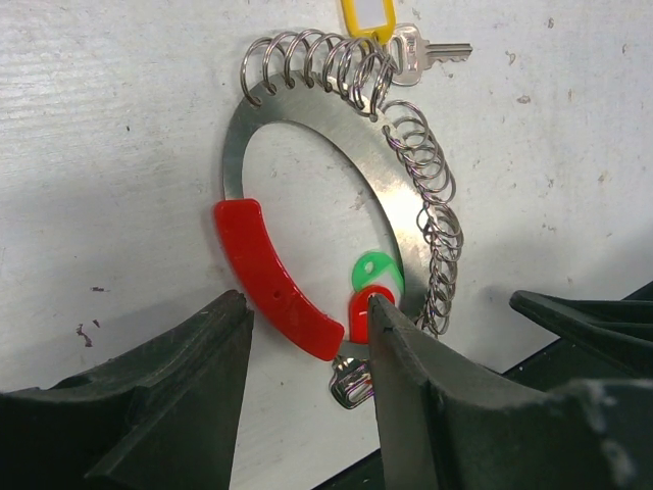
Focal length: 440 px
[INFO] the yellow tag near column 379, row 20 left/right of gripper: right
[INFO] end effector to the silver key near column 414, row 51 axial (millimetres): 109
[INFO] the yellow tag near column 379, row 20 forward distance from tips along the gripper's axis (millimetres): 107
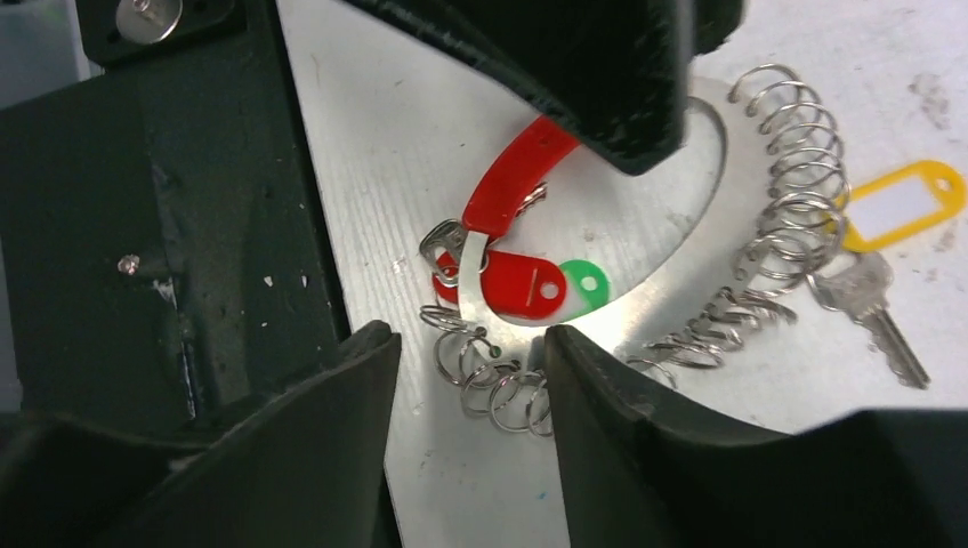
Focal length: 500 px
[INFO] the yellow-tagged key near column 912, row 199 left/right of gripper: right
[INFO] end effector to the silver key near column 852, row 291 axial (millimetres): 21
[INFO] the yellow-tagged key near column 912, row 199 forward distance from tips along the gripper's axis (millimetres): 47
